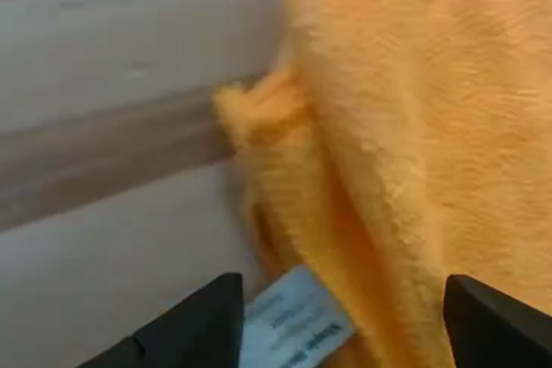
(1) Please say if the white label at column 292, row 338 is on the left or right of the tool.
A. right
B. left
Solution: B
